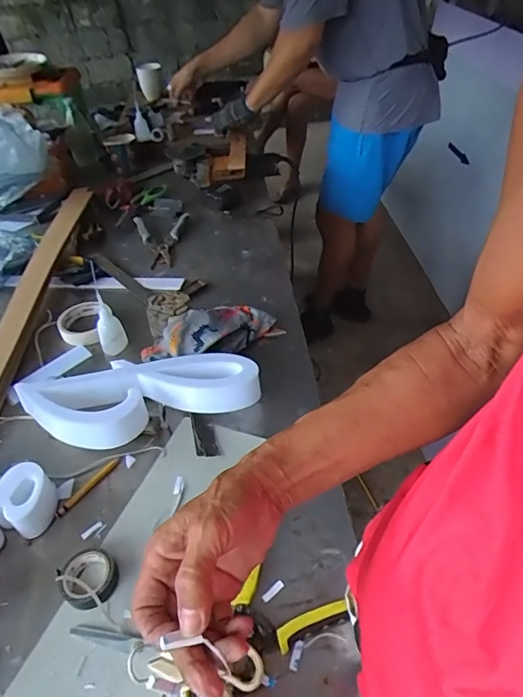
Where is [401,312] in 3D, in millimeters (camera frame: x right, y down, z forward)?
(558, -144, 1927)

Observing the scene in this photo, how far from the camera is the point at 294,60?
3.996ft

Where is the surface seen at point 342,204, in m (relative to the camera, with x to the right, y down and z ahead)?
(0.245, -0.432, 1.460)

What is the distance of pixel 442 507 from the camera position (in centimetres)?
29.8

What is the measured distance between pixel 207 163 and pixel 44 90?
506 mm

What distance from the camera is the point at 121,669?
1.478 ft

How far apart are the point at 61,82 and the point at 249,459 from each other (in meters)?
1.465

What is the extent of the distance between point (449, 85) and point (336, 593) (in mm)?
1895

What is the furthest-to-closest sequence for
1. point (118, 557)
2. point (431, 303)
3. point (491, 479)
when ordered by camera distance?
1. point (431, 303)
2. point (118, 557)
3. point (491, 479)

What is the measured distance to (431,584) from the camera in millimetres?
274

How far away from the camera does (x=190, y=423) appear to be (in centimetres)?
65.6

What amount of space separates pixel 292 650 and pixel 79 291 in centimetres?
71.2

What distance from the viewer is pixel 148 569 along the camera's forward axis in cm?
33.4

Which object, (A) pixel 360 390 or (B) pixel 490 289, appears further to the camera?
(A) pixel 360 390

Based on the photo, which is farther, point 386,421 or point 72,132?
point 72,132

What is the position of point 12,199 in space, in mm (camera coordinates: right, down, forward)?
(-582, -347, 1132)

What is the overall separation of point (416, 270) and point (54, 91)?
4.697 feet

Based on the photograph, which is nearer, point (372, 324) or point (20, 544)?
point (20, 544)

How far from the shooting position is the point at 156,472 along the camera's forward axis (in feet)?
2.000

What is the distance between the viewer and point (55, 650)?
468 millimetres

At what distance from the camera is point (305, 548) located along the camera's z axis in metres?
0.529

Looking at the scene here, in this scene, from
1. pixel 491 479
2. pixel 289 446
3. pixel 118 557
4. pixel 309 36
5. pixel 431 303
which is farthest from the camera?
pixel 431 303

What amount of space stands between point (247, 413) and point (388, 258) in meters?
1.374
